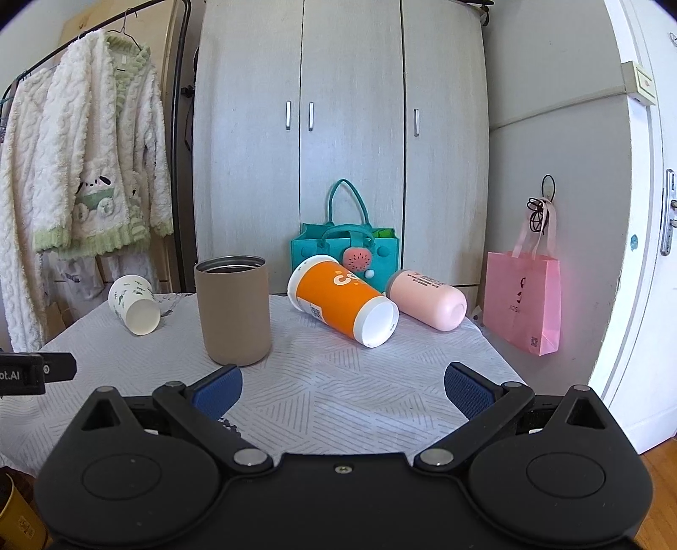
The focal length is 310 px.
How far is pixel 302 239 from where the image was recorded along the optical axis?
32.74 inches

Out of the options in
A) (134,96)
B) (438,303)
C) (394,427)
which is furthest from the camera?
(134,96)

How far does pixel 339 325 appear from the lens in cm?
36.9

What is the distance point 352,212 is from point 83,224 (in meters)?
0.816

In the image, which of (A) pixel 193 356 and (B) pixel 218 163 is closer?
(A) pixel 193 356

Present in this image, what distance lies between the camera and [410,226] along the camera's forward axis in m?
1.073

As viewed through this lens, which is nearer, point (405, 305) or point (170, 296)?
point (405, 305)

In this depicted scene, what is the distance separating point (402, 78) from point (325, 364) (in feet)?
3.384

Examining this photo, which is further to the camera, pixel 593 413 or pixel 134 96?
pixel 134 96

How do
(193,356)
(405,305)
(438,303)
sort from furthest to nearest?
(405,305) → (438,303) → (193,356)

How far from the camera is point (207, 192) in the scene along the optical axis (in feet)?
3.025

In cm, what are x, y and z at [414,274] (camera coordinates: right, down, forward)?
(10.3, -2.9, 44.3)

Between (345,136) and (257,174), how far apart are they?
1.026 ft

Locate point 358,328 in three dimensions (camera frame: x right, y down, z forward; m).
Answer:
(0.018, 0.037, 0.345)

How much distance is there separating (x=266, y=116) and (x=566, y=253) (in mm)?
992

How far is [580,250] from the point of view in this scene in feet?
2.112

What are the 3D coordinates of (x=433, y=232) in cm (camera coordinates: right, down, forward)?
(33.4, -22.9, 109.5)

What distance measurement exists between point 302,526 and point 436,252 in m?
1.156

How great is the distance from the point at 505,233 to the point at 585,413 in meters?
1.128

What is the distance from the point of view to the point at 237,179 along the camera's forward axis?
0.927 metres

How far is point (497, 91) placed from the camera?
3.012 ft

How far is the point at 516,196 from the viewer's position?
0.940 m

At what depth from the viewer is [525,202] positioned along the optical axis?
0.893 meters
